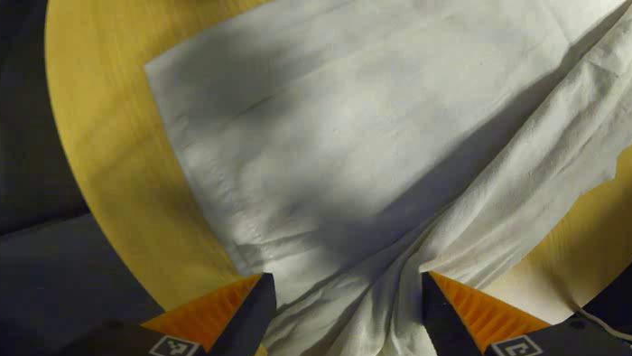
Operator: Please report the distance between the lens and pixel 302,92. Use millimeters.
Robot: The camera is 147 millimeters from pixel 302,92.
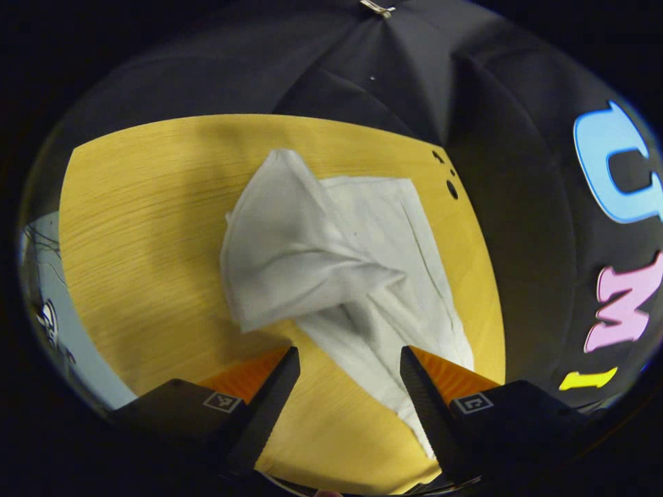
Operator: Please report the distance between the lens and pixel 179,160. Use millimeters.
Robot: The camera is 115 millimeters from pixel 179,160.
